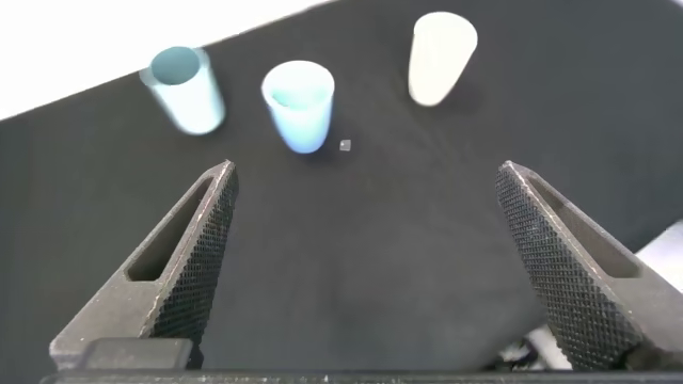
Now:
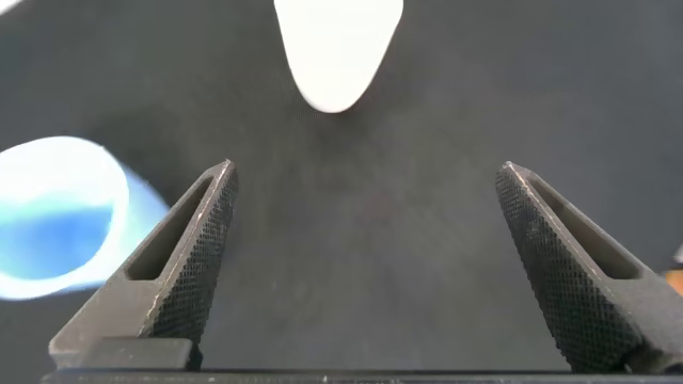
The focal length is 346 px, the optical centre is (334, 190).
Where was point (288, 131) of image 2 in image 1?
[397, 109]
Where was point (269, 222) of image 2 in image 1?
[376, 148]
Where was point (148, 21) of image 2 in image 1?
[335, 44]
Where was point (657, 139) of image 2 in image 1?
[636, 168]
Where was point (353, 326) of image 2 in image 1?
[411, 210]
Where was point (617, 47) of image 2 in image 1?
[618, 113]
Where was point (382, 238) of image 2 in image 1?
[438, 172]
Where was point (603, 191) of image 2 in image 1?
[589, 186]
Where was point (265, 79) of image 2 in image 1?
[390, 82]
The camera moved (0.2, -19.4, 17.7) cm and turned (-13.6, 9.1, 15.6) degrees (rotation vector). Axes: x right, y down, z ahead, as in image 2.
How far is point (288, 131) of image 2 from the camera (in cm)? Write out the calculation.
In image 1: (397, 109)
Lens distortion: small
Without the rotation = (397, 109) rotated by (13.6, -9.1, -15.6) degrees = (307, 10)
Parallax in y = 10 − 131 = -121 px
Pixels from centre = 10 − 190 = -180 px
Depth = (focal length × move down − pixels from centre × move ahead) ÷ parallax = (346 × (-19.4) − (-180) × 17.7) ÷ (-121) = (-6712.4 − (-3186)) ÷ (-121) = -3526.4 ÷ (-121) = 29.1 cm
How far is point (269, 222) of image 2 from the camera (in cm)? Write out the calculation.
In image 1: (376, 148)
Lens distortion: small
Without the rotation = (376, 148) rotated by (13.6, -9.1, -15.6) degrees = (297, 59)
Parallax in y = 59 − 222 = -163 px
Pixels from centre = 59 − 190 = -131 px
Depth = (focal length × move down − pixels from centre × move ahead) ÷ parallax = (346 × (-19.4) − (-131) × 17.7) ÷ (-163) = (-6712.4 − (-2318.7)) ÷ (-163) = -4393.7 ÷ (-163) = 27.0 cm
